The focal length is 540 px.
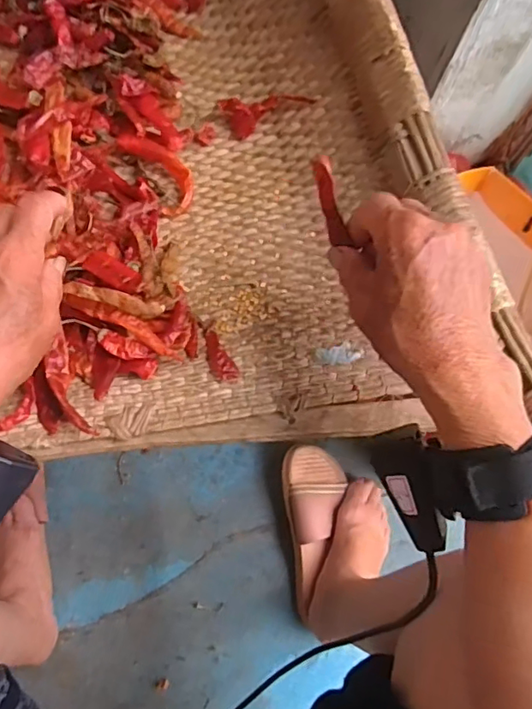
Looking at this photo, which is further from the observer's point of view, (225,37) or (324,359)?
(225,37)

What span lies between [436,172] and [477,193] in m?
0.247

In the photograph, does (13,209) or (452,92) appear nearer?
(13,209)

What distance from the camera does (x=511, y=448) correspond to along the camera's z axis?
0.267 m

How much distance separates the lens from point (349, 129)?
45.4 cm

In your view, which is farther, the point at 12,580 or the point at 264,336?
the point at 12,580

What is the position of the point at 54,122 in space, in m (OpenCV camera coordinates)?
(-0.169, -0.182, 0.427)

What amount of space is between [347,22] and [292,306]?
0.733 feet

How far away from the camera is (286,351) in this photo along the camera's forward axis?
40.2 centimetres

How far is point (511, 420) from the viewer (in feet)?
0.902

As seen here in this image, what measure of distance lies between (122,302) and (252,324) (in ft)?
0.330

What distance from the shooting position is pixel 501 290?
15.10 inches

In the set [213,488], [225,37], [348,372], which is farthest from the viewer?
[213,488]

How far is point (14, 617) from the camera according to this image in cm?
50.0

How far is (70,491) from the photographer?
732 mm

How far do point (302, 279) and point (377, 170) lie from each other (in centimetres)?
10.1

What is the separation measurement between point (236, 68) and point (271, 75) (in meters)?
0.037

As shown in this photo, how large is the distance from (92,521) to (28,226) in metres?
0.533

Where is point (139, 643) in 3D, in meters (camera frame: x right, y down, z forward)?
(-0.168, 0.384, 0.669)

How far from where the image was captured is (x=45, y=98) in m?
0.441

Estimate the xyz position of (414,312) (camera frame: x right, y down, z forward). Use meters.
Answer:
(0.075, -0.020, 0.290)

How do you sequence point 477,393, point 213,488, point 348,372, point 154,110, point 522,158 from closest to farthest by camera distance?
point 477,393, point 348,372, point 154,110, point 213,488, point 522,158

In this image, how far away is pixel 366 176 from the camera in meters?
0.443
